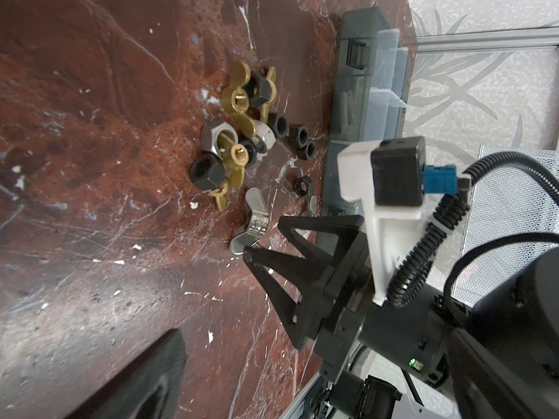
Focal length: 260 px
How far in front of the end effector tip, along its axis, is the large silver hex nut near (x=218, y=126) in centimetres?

11.6

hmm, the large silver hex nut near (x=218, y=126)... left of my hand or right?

left

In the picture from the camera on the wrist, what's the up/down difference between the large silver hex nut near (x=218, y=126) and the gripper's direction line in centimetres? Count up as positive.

4.7

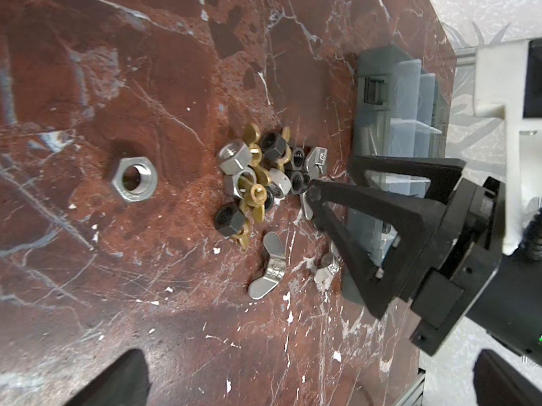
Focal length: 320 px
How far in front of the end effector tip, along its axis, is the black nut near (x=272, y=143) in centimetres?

19.9

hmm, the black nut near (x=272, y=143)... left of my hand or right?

left

